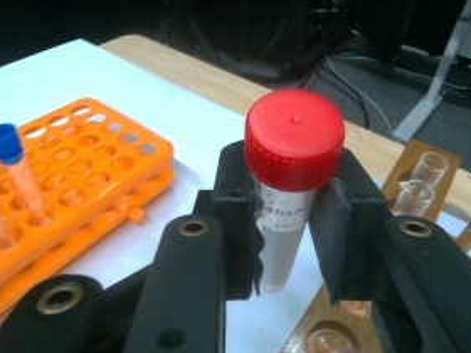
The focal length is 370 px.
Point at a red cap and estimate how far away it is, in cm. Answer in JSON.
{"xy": [295, 121], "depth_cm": 8.0}
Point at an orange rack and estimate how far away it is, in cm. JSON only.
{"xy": [100, 158], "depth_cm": 28.7}
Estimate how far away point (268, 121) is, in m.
0.080
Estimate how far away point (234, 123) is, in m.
0.410
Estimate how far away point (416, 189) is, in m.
0.207
